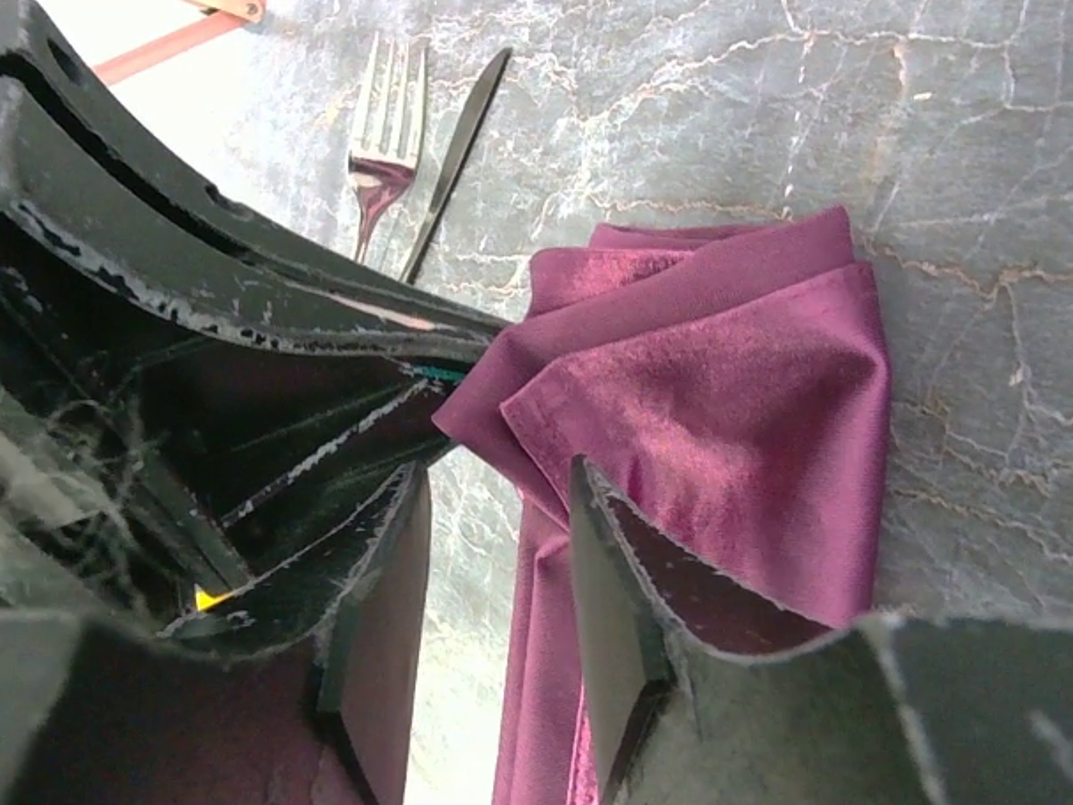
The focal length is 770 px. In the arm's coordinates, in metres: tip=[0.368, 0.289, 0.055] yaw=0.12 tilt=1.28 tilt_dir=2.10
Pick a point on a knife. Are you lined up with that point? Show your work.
Knife: pixel (476, 105)
Spot straight below the gripper: (499, 477)
Gap right in the image ≈ -0.075 m
Gap up in the image ≈ 0.133 m
Image right, in the arm's axes = (cos(yaw), sin(yaw)) = (cos(0.12), sin(0.12)) = (0.993, 0.120)
Image up, in the arm's axes = (-sin(yaw), cos(yaw)) = (-0.120, 0.993)
Move = gap right * image right + gap up * image up = -0.075 * (0.993, 0.120) + 0.133 * (-0.120, 0.993) = (-0.090, 0.123) m
Goal = tip + move = (0.368, 0.289) + (-0.090, 0.123) = (0.278, 0.412) m
Distance to move = sqrt((-0.090)^2 + 0.123^2) = 0.152 m
Lined up (within 0.02 m)? 0.152 >= 0.02, so no
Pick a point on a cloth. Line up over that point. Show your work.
Cloth: pixel (690, 367)
Spot straight below the gripper: (499, 477)
Gap right in the image ≈ 0.030 m
Gap up in the image ≈ 0.020 m
Image right, in the arm's axes = (cos(yaw), sin(yaw)) = (cos(0.12), sin(0.12)) = (0.993, 0.120)
Image up, in the arm's axes = (-sin(yaw), cos(yaw)) = (-0.120, 0.993)
Move = gap right * image right + gap up * image up = 0.030 * (0.993, 0.120) + 0.020 * (-0.120, 0.993) = (0.027, 0.023) m
Goal = tip + move = (0.368, 0.289) + (0.027, 0.023) = (0.395, 0.312) m
Distance to move = sqrt(0.027^2 + 0.023^2) = 0.035 m
Lined up to begin with (within 0.02 m)? 0.035 >= 0.02, so no
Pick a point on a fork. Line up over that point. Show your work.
Fork: pixel (382, 140)
Spot straight below the gripper: (499, 477)
Gap right in the image ≈ -0.149 m
Gap up in the image ≈ 0.154 m
Image right, in the arm's axes = (cos(yaw), sin(yaw)) = (cos(0.12), sin(0.12)) = (0.993, 0.120)
Image up, in the arm's axes = (-sin(yaw), cos(yaw)) = (-0.120, 0.993)
Move = gap right * image right + gap up * image up = -0.149 * (0.993, 0.120) + 0.154 * (-0.120, 0.993) = (-0.166, 0.135) m
Goal = tip + move = (0.368, 0.289) + (-0.166, 0.135) = (0.202, 0.424) m
Distance to move = sqrt((-0.166)^2 + 0.135^2) = 0.214 m
Lined up to begin with (within 0.02 m)? 0.214 >= 0.02, so no
